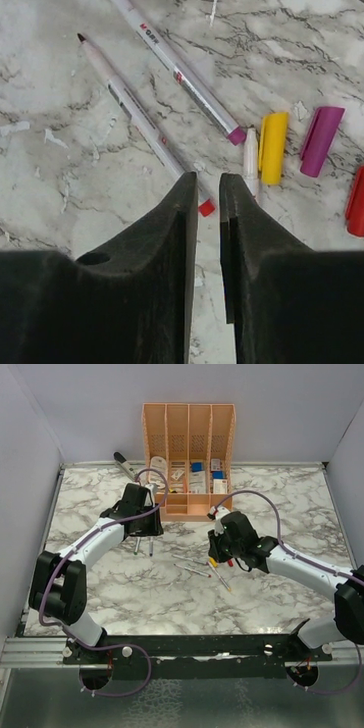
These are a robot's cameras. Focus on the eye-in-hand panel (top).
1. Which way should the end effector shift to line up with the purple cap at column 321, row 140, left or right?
I'd say right.
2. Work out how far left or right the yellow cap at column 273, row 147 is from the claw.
Roughly 1.3 inches to the right for the yellow cap at column 273, row 147.
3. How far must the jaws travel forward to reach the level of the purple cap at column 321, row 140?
About 2.1 inches, forward only.
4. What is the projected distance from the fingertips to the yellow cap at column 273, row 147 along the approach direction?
Around 2.1 inches to go.
